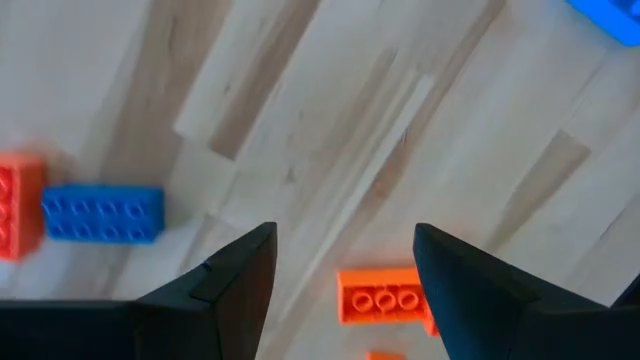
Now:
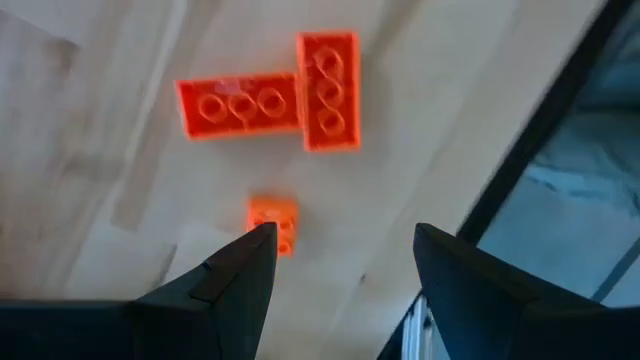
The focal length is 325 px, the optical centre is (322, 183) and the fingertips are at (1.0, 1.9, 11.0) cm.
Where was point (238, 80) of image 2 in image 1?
[387, 285]
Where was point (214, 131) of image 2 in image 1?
[361, 317]
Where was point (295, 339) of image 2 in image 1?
out of view
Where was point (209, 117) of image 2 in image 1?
[359, 308]
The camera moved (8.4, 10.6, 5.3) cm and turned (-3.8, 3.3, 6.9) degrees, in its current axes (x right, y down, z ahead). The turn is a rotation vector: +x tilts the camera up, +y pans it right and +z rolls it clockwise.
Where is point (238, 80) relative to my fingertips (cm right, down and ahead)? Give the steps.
Match in image 1: (387, 285)
Lens distortion: small
Corrected for the turn = (387, 285) rotated by (3.8, -3.3, -6.9) degrees = (377, 254)
Disparity in y = 254 - 80 = 174 px
Pixels from centre = 254 - 183 = 71 px
Depth = (focal length * move down - pixels from centre * move ahead) / disparity = (325 * 10.6 - 71 * 5.3) / 174 = (3445 - 376.3) / 174 = 3068.7 / 174 = 17.6 cm
Right of the camera = (x - centre x) * depth / focal length = (238 - 322) * 17.6 / 325 = -4.5 cm
Down from the camera = (y - centre y) * depth / focal length = (80 - 183) * 17.6 / 325 = -5.6 cm
From the fingertips = (right, down, depth) - fingertips = (-4.5, -5.6, 17.6) - (1.0, 1.9, 11.0) = (-5.5, -7.5, 6.6) cm
If I closed now, would that point be between the fingertips? no
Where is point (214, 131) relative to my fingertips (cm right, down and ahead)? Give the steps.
Match in image 1: (361, 317)
Lens distortion: small
Corrected for the turn = (361, 317) rotated by (3.8, -3.3, -6.9) degrees = (355, 287)
Disparity in y = 287 - 131 = 156 px
Pixels from centre = 287 - 183 = 104 px
Depth = (focal length * move down - pixels from centre * move ahead) / disparity = (325 * 10.6 - 104 * 5.3) / 156 = (3445 - 551.2) / 156 = 2893.8 / 156 = 18.6 cm
Right of the camera = (x - centre x) * depth / focal length = (214 - 322) * 18.6 / 325 = -6.2 cm
Down from the camera = (y - centre y) * depth / focal length = (131 - 183) * 18.6 / 325 = -3.0 cm
From the fingertips = (right, down, depth) - fingertips = (-6.2, -3.0, 18.6) - (1.0, 1.9, 11.0) = (-7.2, -4.9, 7.6) cm
If I closed now, would that point be between the fingertips? no
